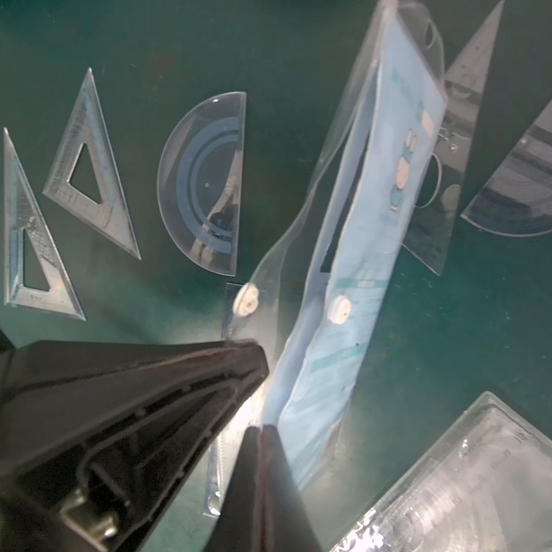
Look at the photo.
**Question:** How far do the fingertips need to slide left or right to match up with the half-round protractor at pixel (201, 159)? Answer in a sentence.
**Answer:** Seen from the wrist camera, the half-round protractor at pixel (201, 159) is offset from the fingertips by 1.5 inches to the left.

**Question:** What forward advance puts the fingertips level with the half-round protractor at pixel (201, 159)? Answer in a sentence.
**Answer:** The remaining forward travel before the fingers are even with the half-round protractor at pixel (201, 159) is 5.7 inches.

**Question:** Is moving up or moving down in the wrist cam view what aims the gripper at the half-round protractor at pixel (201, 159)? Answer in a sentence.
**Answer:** To aim directly at the half-round protractor at pixel (201, 159), the end effector must shift, in its own camera frame, up.

